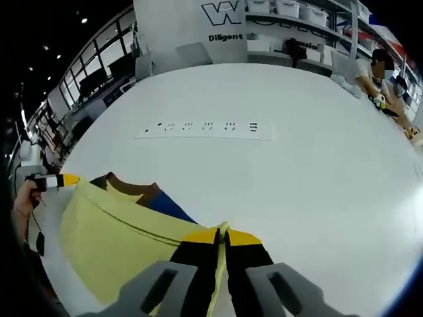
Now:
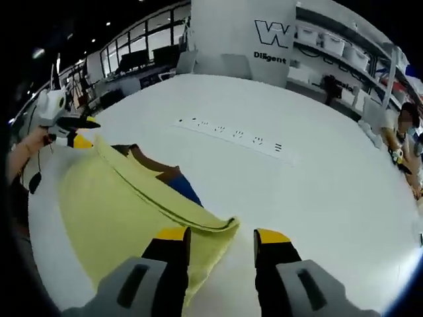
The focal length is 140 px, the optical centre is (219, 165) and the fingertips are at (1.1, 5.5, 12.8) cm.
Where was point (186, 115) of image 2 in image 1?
[151, 123]
